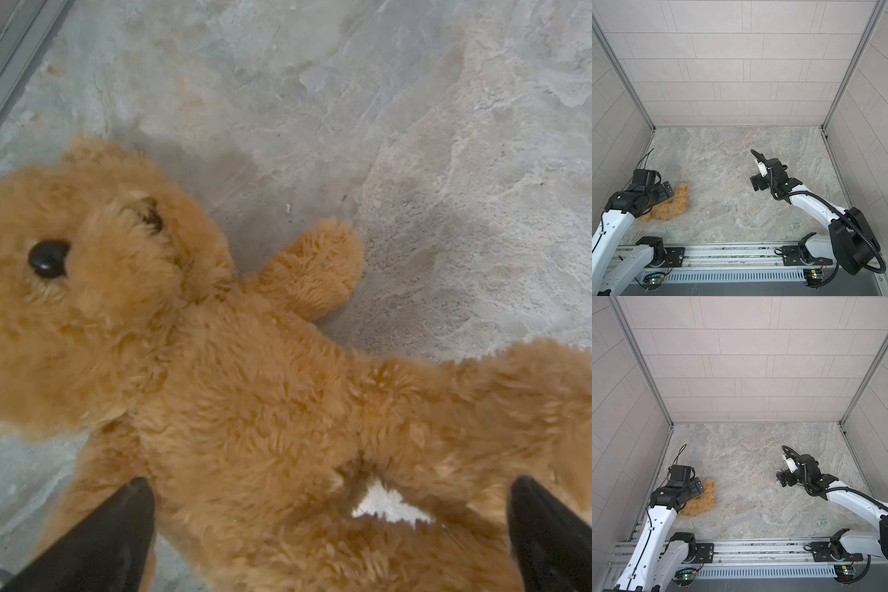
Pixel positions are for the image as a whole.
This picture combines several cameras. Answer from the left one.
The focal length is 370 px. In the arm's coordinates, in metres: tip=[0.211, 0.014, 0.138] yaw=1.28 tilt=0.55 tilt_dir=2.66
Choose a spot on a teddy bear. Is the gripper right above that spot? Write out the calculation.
Teddy bear: at (247, 390)
Where the gripper would land: (309, 432)
Offset right in the picture ≈ -0.025 m
Offset up in the picture ≈ 0.016 m
Picture right, in the arm's axes = (cos(yaw), sin(yaw)) = (cos(1.28), sin(1.28)) = (0.287, 0.958)
Picture up, in the arm's axes = (-sin(yaw), cos(yaw)) = (-0.958, 0.287)
Move = offset right × picture right + offset up × picture up = -0.025 × (0.287, 0.958) + 0.016 × (-0.958, 0.287) = (-0.023, -0.019) m
Target = tip + move = (0.211, 0.014) + (-0.023, -0.019) = (0.188, -0.005) m
Distance to move = √((-0.023)² + (-0.019)²) = 0.030 m
Lined up (within 0.02 m)? 0.030 ≥ 0.02, so no
